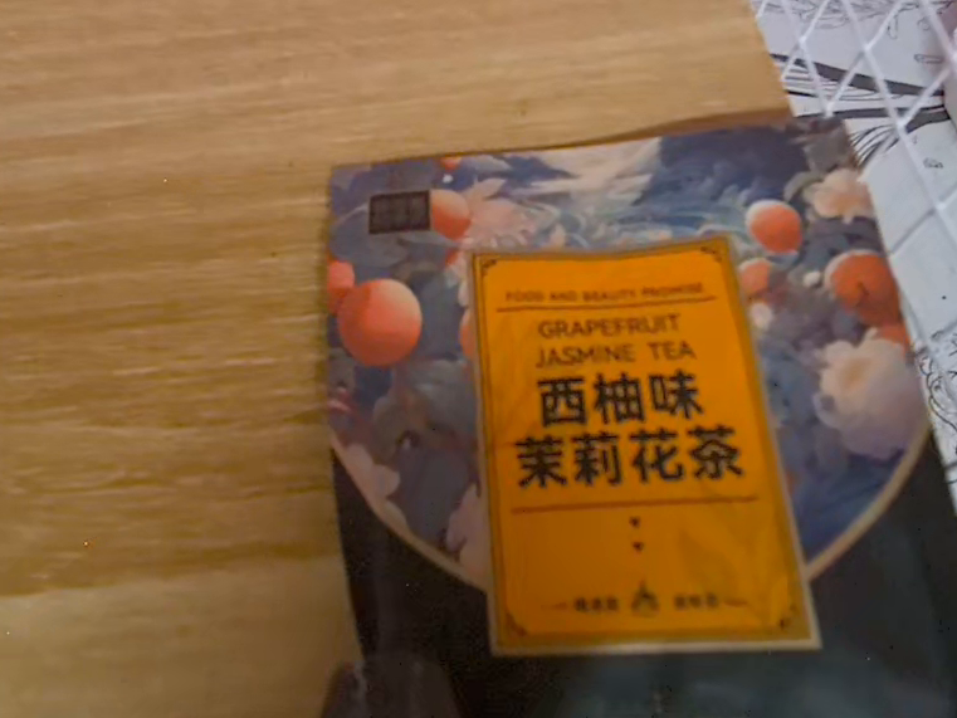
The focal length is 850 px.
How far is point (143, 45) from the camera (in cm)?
15.4
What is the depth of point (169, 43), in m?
0.15
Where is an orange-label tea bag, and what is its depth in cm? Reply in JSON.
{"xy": [644, 548], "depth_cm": 10.2}
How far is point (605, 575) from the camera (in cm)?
10.0
